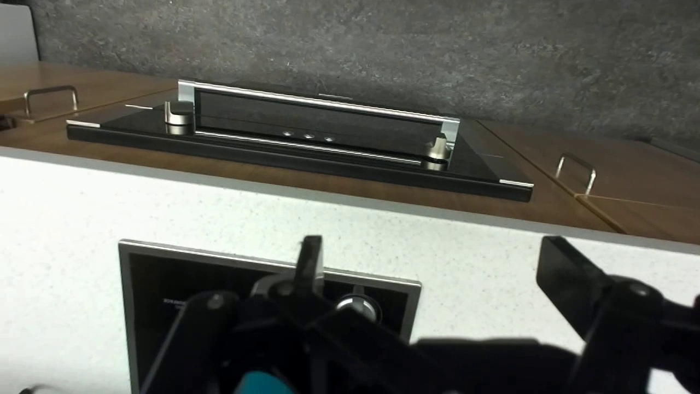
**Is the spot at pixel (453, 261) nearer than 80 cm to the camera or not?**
Yes.

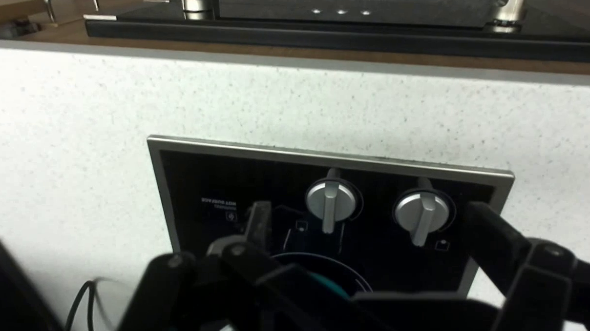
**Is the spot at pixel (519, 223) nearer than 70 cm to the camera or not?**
Yes.

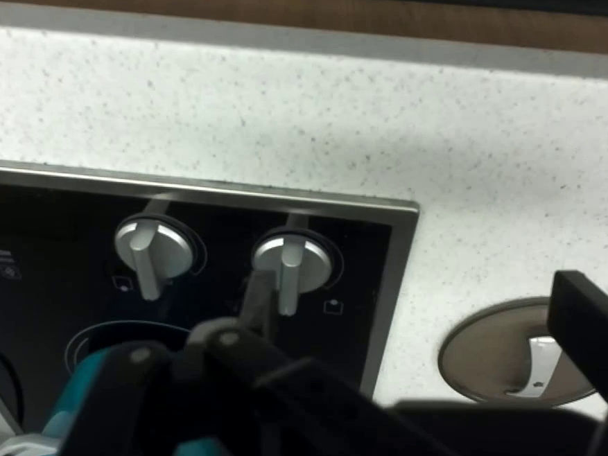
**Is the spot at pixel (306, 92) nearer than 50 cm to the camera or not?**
Yes.

